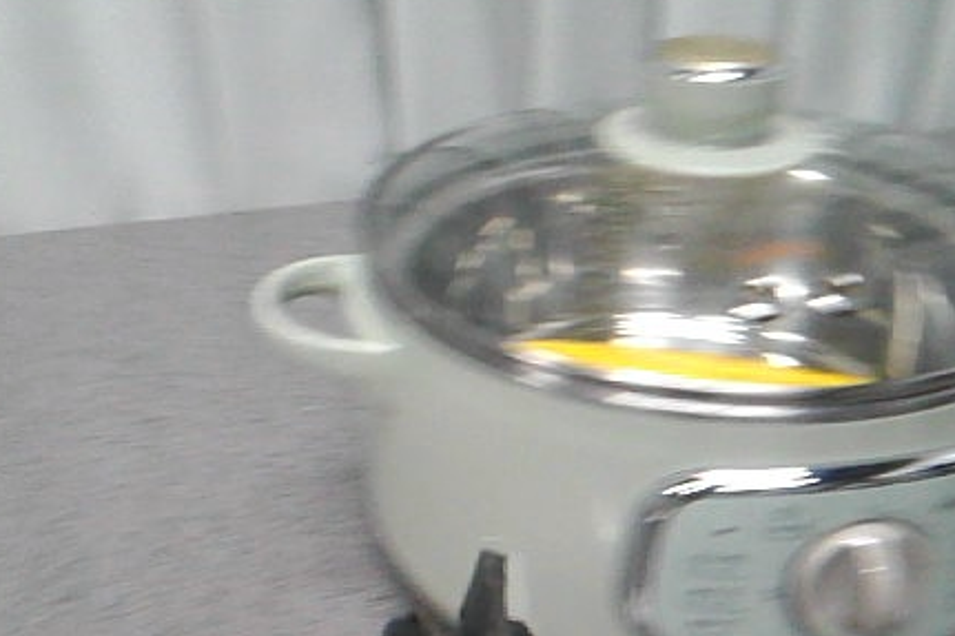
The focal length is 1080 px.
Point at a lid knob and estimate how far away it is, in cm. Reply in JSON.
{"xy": [712, 94], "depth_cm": 33.5}
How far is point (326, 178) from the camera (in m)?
0.739
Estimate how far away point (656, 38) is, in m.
0.756
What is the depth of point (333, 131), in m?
0.720
